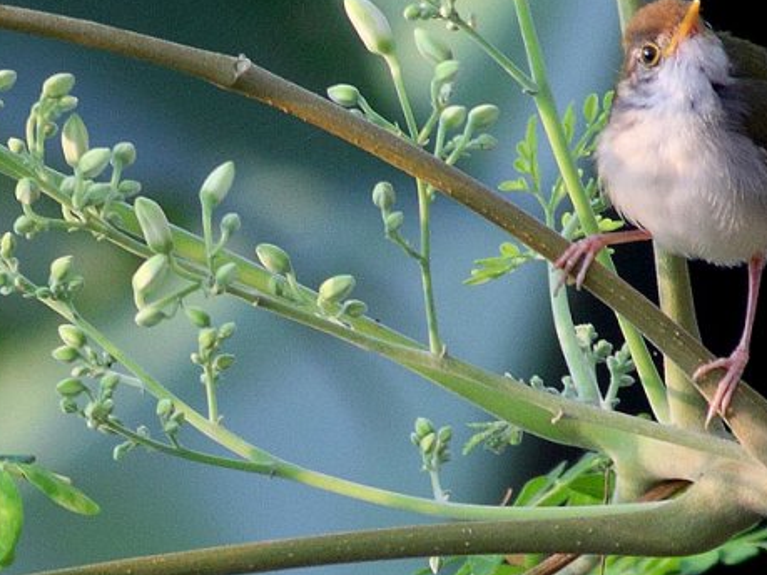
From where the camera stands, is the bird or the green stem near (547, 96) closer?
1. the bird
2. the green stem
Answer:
2. the green stem
